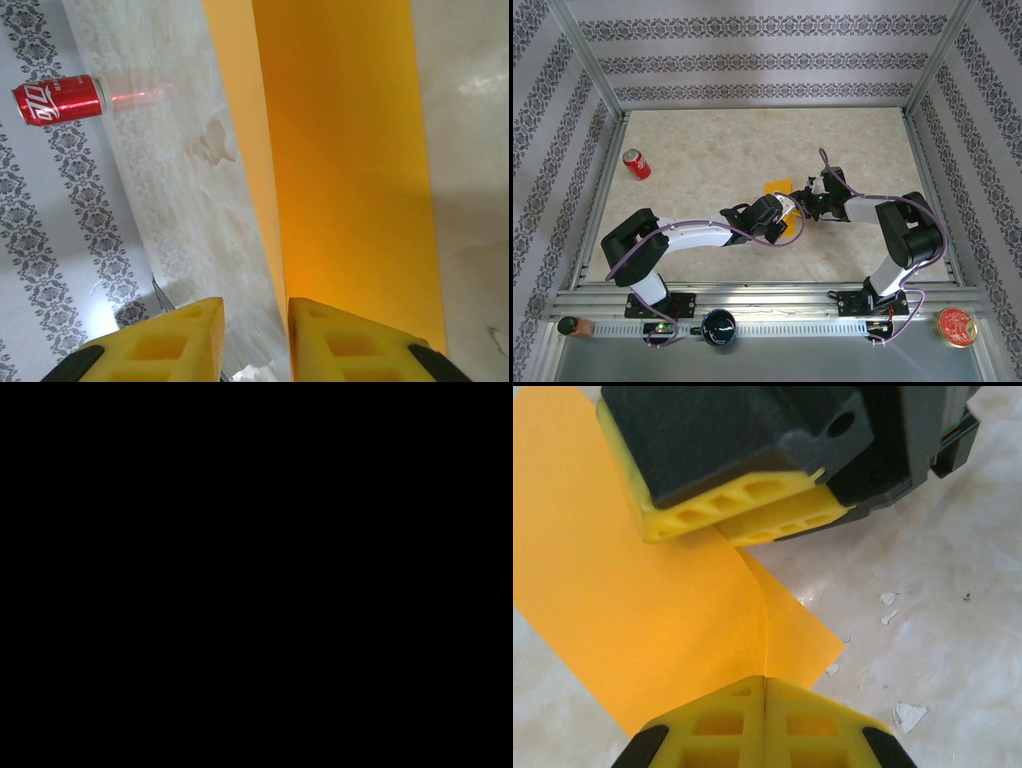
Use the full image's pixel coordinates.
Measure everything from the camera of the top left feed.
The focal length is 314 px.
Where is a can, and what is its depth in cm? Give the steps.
Pixel: (60, 99)
Opposite edges: (53, 79), (60, 122)
Apparent size = √((60 − 53)² + (122 − 79)²) = 44 px
True size ≈ 6.3 cm
Distance from the camera = focal length × true size ÷ apparent size = 314 × 6.3 ÷ 44 = 45.0 cm
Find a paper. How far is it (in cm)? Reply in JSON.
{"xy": [342, 159], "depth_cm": 10.0}
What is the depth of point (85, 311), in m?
0.682
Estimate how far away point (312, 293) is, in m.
0.136
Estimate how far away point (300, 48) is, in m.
0.101
